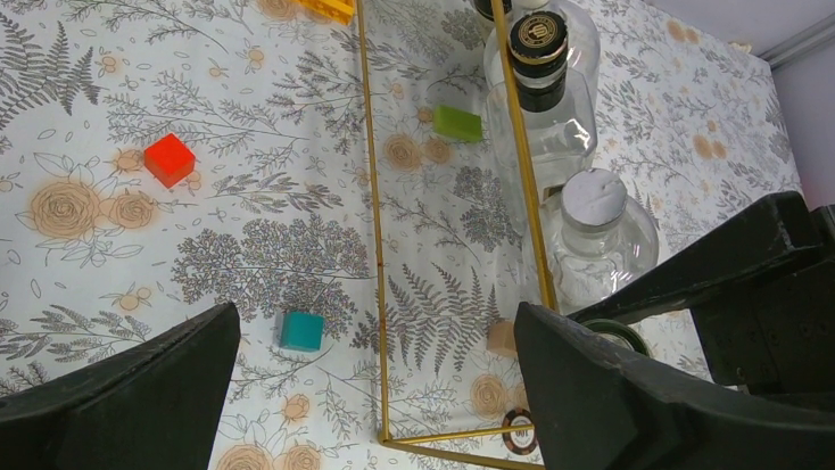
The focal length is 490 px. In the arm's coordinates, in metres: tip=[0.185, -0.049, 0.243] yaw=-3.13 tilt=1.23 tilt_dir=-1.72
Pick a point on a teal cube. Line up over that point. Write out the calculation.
Teal cube: pixel (300, 330)
Where the gripper would land: (245, 372)
Gap right in the image ~ 0.032 m
Gap up in the image ~ 0.029 m
Image right, in the arm's axes = (cos(yaw), sin(yaw)) = (cos(-3.13), sin(-3.13)) = (-1.000, -0.012)
Image up, in the arm's axes = (-sin(yaw), cos(yaw)) = (0.012, -1.000)
Move = gap right * image right + gap up * image up = 0.032 * (-1.000, -0.012) + 0.029 * (0.012, -1.000) = (-0.032, -0.029) m
New position = tip + move = (0.185, -0.049) + (-0.032, -0.029) = (0.153, -0.078) m
Length of the move = sqrt((-0.032)**2 + (-0.029)**2) = 0.043 m
Already lined up (within 0.02 m)? 0.043 >= 0.02, so no
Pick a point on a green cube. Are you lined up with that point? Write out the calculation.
Green cube: pixel (457, 123)
Where the gripper would land: (245, 372)
Gap right in the image ~ 0.186 m
Gap up in the image ~ 0.252 m
Image right, in the arm's axes = (cos(yaw), sin(yaw)) = (cos(-3.13), sin(-3.13)) = (-1.000, -0.012)
Image up, in the arm's axes = (-sin(yaw), cos(yaw)) = (0.012, -1.000)
Move = gap right * image right + gap up * image up = 0.186 * (-1.000, -0.012) + 0.252 * (0.012, -1.000) = (-0.183, -0.254) m
New position = tip + move = (0.185, -0.049) + (-0.183, -0.254) = (0.002, -0.303) m
Length of the move = sqrt((-0.183)**2 + (-0.254)**2) = 0.313 m
Lined up (within 0.02 m)? 0.313 >= 0.02, so no
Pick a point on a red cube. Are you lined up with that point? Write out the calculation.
Red cube: pixel (170, 159)
Where the gripper would land: (245, 372)
Gap right in the image ~ -0.071 m
Gap up in the image ~ 0.144 m
Image right, in the arm's axes = (cos(yaw), sin(yaw)) = (cos(-3.13), sin(-3.13)) = (-1.000, -0.012)
Image up, in the arm's axes = (-sin(yaw), cos(yaw)) = (0.012, -1.000)
Move = gap right * image right + gap up * image up = -0.071 * (-1.000, -0.012) + 0.144 * (0.012, -1.000) = (0.073, -0.143) m
New position = tip + move = (0.185, -0.049) + (0.073, -0.143) = (0.258, -0.192) m
Length of the move = sqrt(0.073**2 + (-0.143)**2) = 0.161 m
Lined up (within 0.02 m)? 0.161 >= 0.02, so no
